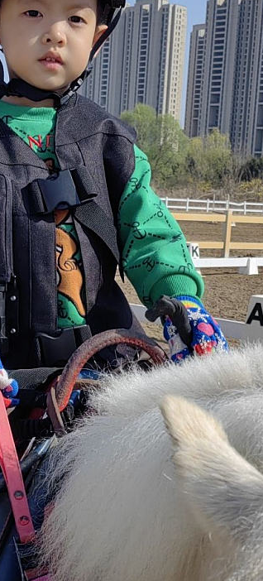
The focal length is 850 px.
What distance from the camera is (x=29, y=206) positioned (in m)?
1.97

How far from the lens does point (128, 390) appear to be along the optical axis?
5.00ft

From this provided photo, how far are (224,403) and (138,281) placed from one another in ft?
2.89

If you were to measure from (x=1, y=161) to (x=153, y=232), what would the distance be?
424 mm

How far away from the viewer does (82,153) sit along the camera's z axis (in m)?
2.10

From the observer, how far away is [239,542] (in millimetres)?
1059

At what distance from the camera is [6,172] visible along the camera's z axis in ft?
6.43

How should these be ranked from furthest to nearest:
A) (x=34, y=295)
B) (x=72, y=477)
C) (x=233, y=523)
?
(x=34, y=295) > (x=72, y=477) > (x=233, y=523)

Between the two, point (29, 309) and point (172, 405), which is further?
point (29, 309)

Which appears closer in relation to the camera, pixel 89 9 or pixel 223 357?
pixel 223 357

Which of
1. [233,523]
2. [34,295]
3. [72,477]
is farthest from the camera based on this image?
[34,295]

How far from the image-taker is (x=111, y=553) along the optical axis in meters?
1.27

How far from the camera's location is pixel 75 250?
2018 millimetres

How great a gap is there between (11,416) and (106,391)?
364mm

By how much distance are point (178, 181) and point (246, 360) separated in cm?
5829

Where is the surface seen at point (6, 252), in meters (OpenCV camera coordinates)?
(-0.28, -0.09, 1.92)

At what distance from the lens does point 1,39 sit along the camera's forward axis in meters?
2.23

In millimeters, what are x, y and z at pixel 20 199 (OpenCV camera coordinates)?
(-256, -207, 1962)

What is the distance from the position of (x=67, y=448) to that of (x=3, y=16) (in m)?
1.17

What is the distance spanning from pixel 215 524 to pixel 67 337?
37.2 inches

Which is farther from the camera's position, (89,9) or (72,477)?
(89,9)

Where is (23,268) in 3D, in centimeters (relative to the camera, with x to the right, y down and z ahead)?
(-25, -5, 195)

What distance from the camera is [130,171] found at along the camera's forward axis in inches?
85.4
